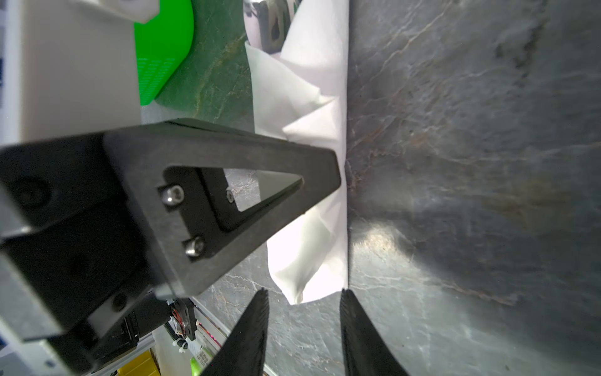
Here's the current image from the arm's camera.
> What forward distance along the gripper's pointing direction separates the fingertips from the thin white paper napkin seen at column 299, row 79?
4.6 cm.
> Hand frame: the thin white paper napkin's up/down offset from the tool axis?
Up: 8.3 cm.
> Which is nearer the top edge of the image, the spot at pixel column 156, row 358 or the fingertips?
The fingertips.
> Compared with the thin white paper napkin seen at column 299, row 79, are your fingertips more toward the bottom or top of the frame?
Bottom.
